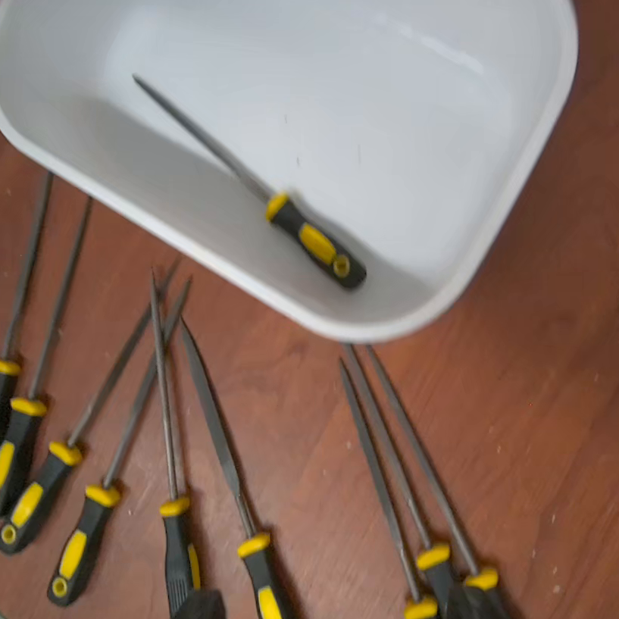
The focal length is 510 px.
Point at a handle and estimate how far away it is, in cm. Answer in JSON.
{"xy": [325, 248], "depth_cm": 24.8}
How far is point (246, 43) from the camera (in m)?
0.277
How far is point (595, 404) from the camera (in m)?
0.246
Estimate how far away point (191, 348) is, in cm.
27.3
